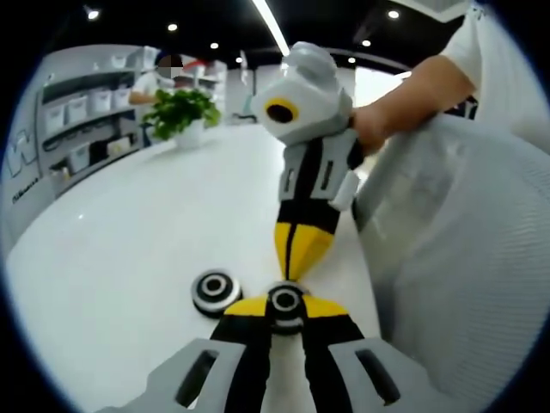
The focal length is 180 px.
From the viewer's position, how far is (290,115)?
0.435 feet

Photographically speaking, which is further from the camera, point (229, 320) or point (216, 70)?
point (216, 70)

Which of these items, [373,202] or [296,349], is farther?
[373,202]

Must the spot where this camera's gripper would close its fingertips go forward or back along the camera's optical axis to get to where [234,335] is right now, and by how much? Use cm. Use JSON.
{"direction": "back", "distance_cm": 5.3}

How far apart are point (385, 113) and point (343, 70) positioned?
5176mm

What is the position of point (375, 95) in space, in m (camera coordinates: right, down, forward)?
(2.532, -3.091, 3.665)

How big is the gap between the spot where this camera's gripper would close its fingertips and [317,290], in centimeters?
4.7

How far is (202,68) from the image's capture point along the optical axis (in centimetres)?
243.9

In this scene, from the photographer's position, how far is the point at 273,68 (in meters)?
3.873

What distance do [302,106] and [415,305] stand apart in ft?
0.667

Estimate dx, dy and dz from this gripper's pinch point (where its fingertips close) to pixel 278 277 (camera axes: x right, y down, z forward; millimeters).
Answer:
(-6, 4, 48)

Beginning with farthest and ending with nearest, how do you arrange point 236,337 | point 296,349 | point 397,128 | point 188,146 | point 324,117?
1. point 188,146
2. point 397,128
3. point 324,117
4. point 296,349
5. point 236,337

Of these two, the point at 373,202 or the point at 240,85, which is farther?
the point at 240,85

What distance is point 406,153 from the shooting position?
0.674 ft

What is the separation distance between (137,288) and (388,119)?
34.2cm

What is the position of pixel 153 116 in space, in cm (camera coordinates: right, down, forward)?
(-53.4, -39.6, 55.1)

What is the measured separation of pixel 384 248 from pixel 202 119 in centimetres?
79.8

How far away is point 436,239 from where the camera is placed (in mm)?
139

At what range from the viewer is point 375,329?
0.365ft

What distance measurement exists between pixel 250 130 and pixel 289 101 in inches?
48.09

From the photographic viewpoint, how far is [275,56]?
3.658 m

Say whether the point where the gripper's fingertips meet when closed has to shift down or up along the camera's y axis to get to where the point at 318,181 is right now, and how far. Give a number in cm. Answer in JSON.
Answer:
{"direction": "up", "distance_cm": 8.2}

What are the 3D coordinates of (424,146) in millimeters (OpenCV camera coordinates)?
(190, -86, 176)

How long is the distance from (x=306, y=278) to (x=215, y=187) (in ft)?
0.849

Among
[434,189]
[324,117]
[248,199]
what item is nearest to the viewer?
[324,117]

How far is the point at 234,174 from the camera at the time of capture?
403 mm

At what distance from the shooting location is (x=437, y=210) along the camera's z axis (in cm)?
14.7
